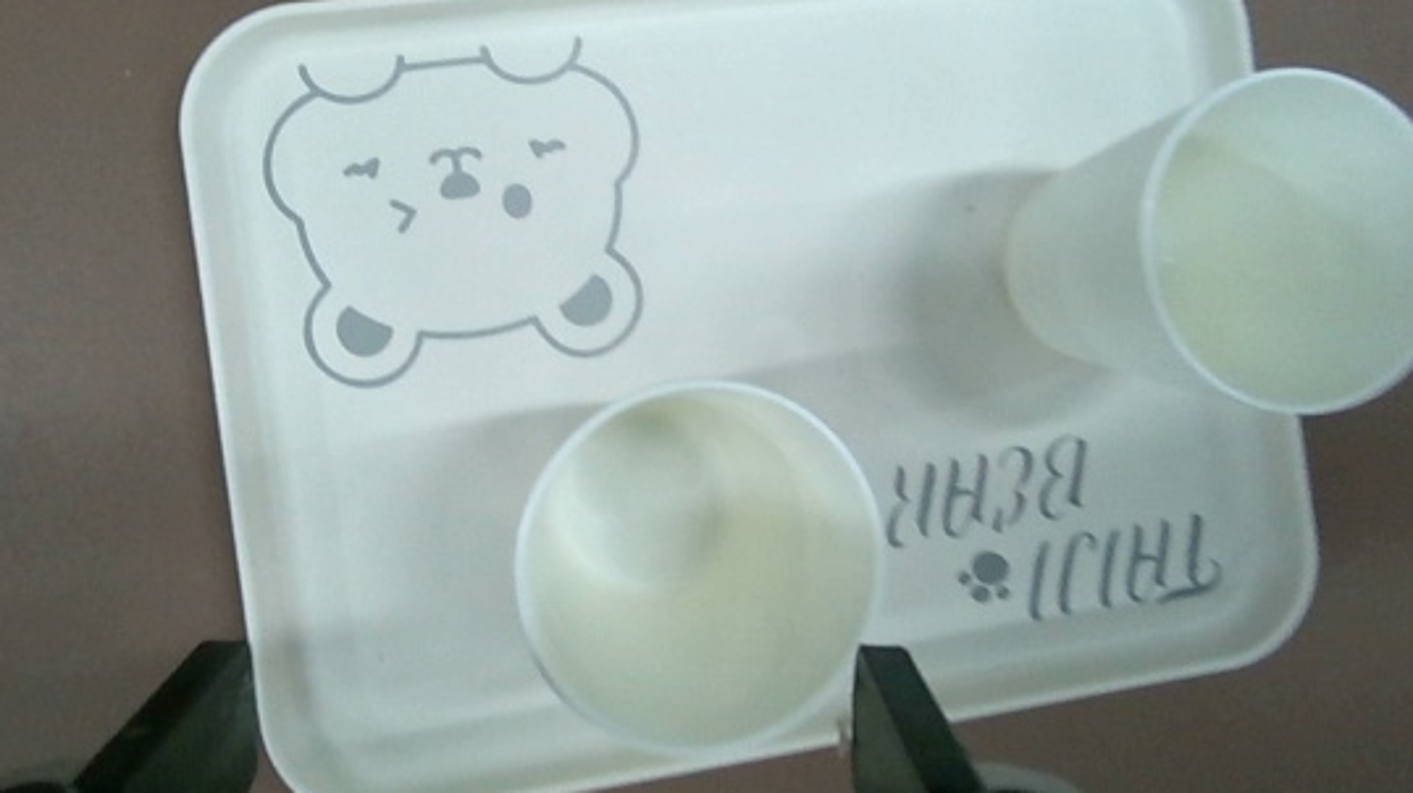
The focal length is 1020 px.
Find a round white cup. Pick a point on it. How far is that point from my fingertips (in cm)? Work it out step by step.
Where the fingertips would meet: at (553, 700), depth ≈ 16.4 cm
Round white cup: at (1248, 250), depth ≈ 27.5 cm
Forward = object depth - fingertip depth = 27.5 - 16.4 = 11.1 cm
Right of the fingertips ≈ 18.2 cm
Down from the fingertips ≈ -8.0 cm
Straight-line distance = √(forward² + right² + down²) = √(11.1² + 18.2² + (-8.0)²) = 22.8 cm
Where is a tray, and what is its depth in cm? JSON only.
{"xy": [495, 211], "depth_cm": 28.7}
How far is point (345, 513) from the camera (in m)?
0.280
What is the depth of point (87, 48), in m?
0.278
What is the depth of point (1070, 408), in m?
0.306
